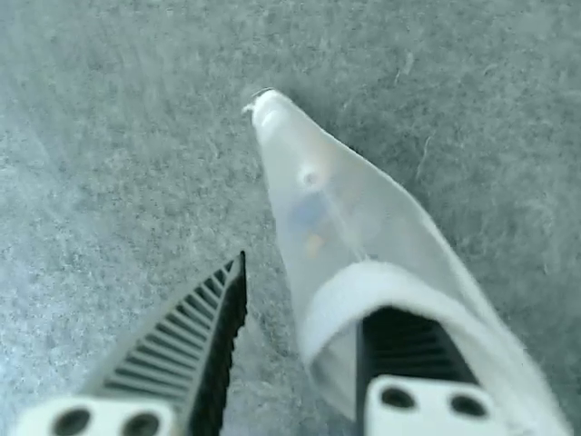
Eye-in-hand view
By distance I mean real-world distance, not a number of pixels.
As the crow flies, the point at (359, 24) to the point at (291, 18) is 5.0 centimetres.
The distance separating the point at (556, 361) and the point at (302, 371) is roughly 17.7 centimetres.
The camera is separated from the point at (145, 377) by 8.3 centimetres.
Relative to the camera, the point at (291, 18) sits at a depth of 30.5 centimetres.
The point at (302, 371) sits 28.6 centimetres from the camera.
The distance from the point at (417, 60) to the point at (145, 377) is 29.2 centimetres.
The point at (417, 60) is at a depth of 30.2 centimetres.
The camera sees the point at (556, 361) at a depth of 28.6 centimetres.
